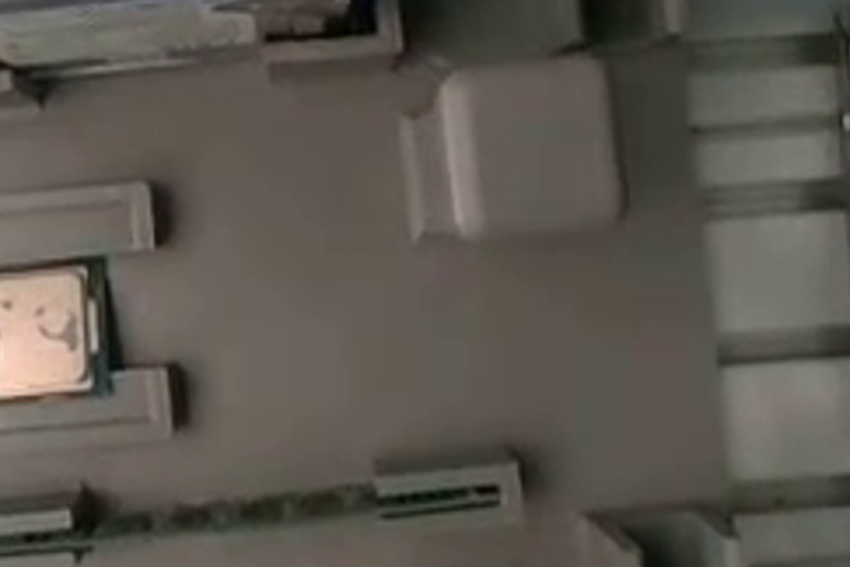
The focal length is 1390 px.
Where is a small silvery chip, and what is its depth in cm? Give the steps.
Pixel: (33, 323)
Edges: (27, 270), (36, 395)
Size in pixels = sqrt((36 - 27)**2 + (395 - 270)**2) = 125 px
Actual size ~ 3.2 cm
Distance = focal length * actual size / size in pixels = 1390 * 3.2 / 125 = 35.6 cm
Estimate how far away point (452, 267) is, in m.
0.366
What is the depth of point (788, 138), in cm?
37.6
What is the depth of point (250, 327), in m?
0.364
